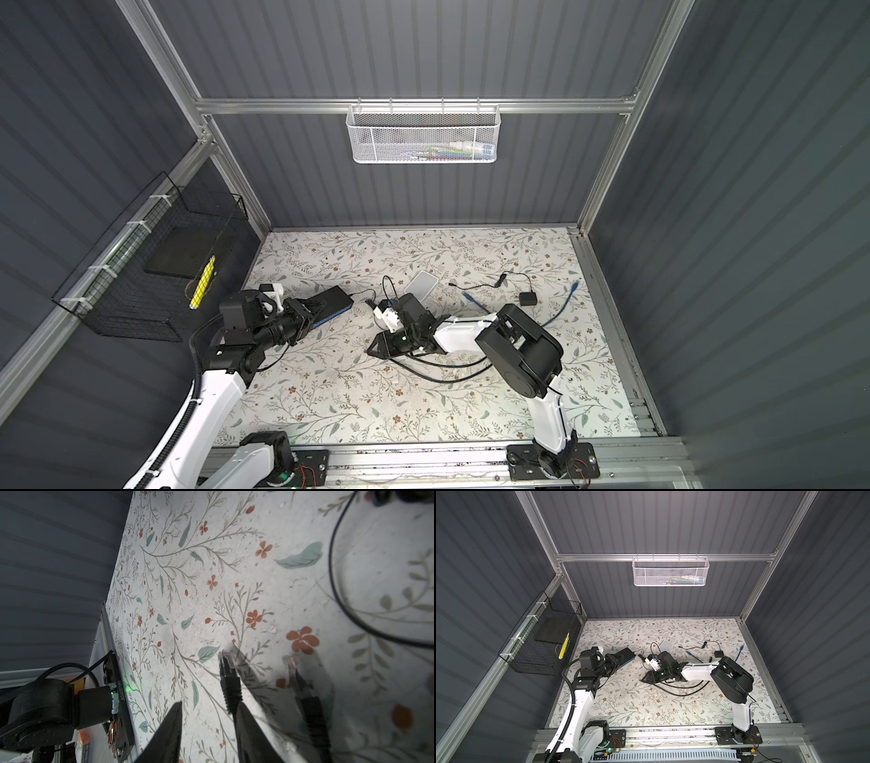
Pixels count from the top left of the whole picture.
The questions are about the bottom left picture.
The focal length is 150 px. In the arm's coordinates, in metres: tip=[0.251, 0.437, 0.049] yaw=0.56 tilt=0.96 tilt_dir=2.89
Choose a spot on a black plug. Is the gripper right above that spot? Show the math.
Black plug: pixel (229, 677)
Where the gripper would land: (224, 703)
Error right in the picture ≈ 0.001 m
Error up in the picture ≈ 0.017 m
Picture right, in the arm's axes = (cos(yaw), sin(yaw)) = (cos(0.56), sin(0.56)) = (0.847, 0.531)
Picture up, in the arm's axes = (-sin(yaw), cos(yaw)) = (-0.531, 0.847)
Move = error right × picture right + error up × picture up = 0.001 × (0.847, 0.531) + 0.017 × (-0.531, 0.847) = (-0.008, 0.015) m
Goal = tip + move = (0.251, 0.437) + (-0.008, 0.015) = (0.243, 0.452) m
Length of the move = √((-0.008)² + 0.015²) = 0.017 m
Lined up (within 0.02 m)? 0.017 < 0.02, so yes
